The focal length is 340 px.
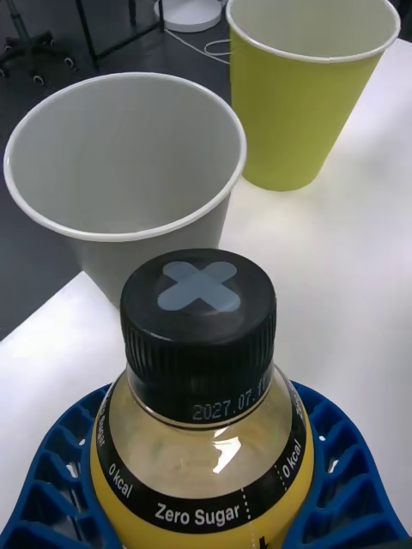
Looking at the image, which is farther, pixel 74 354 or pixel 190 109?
pixel 74 354

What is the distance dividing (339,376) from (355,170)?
1.224 ft

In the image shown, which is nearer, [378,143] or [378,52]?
[378,52]

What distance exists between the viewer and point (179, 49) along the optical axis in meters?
2.13

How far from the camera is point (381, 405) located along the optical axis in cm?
40.7

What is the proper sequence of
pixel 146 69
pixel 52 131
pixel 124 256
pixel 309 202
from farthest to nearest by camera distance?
pixel 146 69
pixel 309 202
pixel 52 131
pixel 124 256

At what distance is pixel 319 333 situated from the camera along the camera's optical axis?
0.45m

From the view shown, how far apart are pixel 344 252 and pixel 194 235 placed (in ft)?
1.04

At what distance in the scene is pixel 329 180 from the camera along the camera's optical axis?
22.96 inches

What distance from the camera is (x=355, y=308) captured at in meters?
0.47

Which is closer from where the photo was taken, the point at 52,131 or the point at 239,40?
the point at 52,131

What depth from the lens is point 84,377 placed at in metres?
0.42

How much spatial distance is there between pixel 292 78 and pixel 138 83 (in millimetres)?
173

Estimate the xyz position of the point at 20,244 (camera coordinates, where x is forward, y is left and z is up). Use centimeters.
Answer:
(139.9, 76.9, 13.5)

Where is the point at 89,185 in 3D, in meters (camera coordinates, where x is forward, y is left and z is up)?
(0.404, 0.138, 0.109)

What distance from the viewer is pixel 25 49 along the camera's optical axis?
1.94 meters

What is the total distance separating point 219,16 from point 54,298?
2.46 m

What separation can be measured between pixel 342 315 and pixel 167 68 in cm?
208.8

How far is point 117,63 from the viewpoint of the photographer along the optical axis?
80.87 inches

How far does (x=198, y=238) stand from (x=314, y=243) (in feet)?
0.93

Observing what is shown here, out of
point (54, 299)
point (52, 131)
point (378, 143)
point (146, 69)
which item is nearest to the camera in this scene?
point (52, 131)

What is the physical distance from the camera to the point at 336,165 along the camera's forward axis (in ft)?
1.98

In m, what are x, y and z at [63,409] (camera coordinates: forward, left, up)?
(0.400, 0.169, -0.159)
